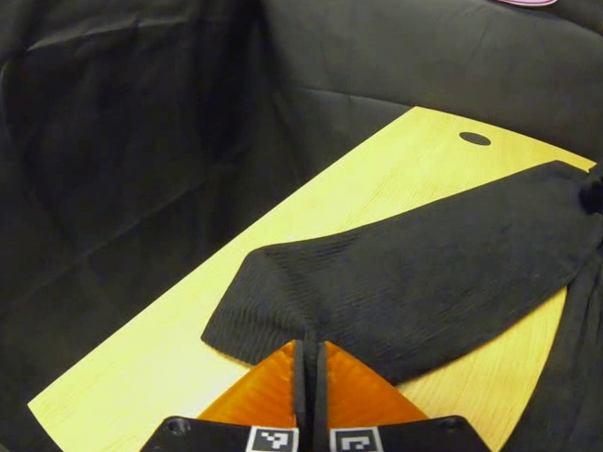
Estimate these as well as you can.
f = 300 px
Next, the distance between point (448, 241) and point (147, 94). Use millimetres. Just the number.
480
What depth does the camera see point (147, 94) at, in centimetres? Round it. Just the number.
39
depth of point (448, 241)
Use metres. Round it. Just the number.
0.19
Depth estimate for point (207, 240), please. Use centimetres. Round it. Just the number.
60
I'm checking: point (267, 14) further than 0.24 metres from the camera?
yes
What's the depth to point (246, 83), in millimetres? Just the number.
582
